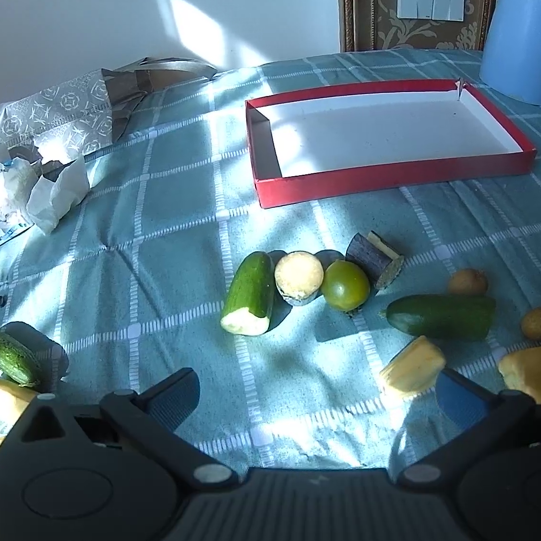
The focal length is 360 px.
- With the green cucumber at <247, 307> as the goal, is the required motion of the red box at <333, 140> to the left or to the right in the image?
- Left
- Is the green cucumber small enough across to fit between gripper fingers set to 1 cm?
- No
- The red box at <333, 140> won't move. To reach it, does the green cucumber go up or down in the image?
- Up
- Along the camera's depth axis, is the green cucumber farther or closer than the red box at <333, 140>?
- Closer
